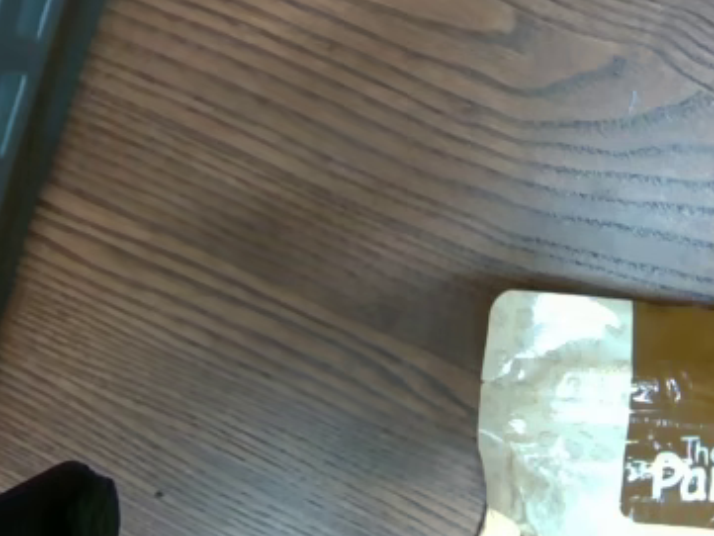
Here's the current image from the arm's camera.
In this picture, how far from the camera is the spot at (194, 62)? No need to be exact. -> It's roughly 24 centimeters from the lens.
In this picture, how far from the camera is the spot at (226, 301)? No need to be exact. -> It's roughly 25 centimeters from the lens.
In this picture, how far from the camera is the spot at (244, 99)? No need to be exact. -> It's roughly 24 centimeters from the lens.
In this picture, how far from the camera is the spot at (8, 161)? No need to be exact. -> It's roughly 21 centimeters from the lens.
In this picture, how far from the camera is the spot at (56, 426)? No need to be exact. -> It's roughly 26 centimeters from the lens.
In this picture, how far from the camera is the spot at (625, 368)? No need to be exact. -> It's roughly 18 centimeters from the lens.
